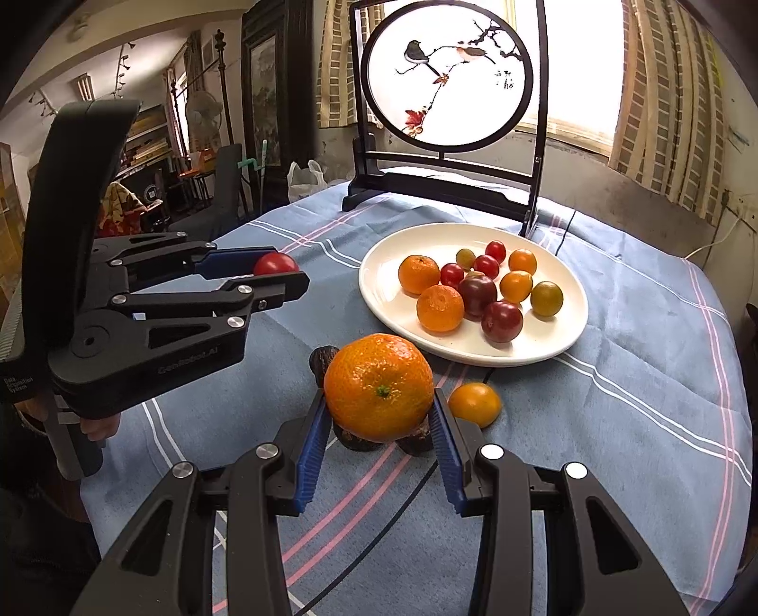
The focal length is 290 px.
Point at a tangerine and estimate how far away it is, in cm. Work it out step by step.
Pixel: (377, 381)
Edges: (330, 410), (429, 367)
Apparent span = √((429 - 330)² + (410 - 367)²) = 108 px
Physical span ≈ 4.1 cm
Depth = focal length · physical span / apparent span = 290 · 4.1 / 108 = 11.0 cm
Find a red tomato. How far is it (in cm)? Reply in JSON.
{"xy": [275, 261], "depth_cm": 16.4}
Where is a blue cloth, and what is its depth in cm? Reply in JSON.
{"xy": [609, 409], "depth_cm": 19.5}
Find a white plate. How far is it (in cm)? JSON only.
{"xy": [543, 339], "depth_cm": 25.5}
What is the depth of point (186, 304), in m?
0.102
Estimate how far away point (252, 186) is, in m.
1.747
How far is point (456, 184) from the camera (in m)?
0.461
